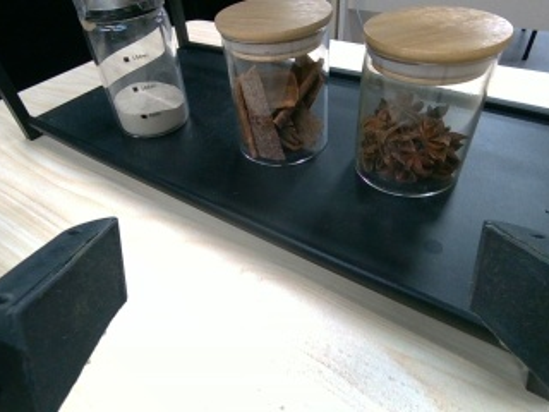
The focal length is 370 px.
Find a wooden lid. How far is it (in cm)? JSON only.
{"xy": [256, 21], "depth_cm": 20.5}
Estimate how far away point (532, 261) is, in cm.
6.9
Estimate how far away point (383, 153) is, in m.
0.209
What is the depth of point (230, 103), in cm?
32.1
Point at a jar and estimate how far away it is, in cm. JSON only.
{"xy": [436, 47], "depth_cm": 16.4}
